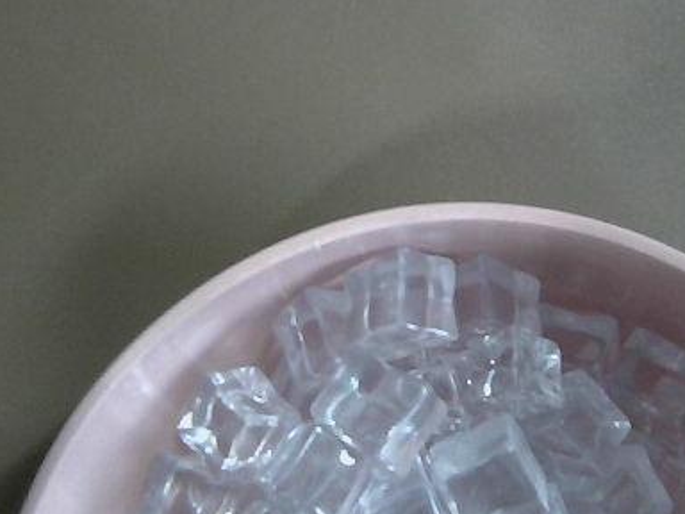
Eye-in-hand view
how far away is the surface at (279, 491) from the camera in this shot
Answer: around 21.3 centimetres
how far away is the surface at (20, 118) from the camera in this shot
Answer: around 27.4 centimetres
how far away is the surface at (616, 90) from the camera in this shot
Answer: around 26.2 centimetres
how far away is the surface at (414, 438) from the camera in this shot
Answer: around 21.1 centimetres
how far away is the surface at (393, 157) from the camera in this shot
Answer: around 26.8 centimetres
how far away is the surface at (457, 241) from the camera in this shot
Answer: around 19.9 centimetres
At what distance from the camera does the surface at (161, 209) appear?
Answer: around 27.2 centimetres
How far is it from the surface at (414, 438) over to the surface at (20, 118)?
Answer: around 16.6 centimetres
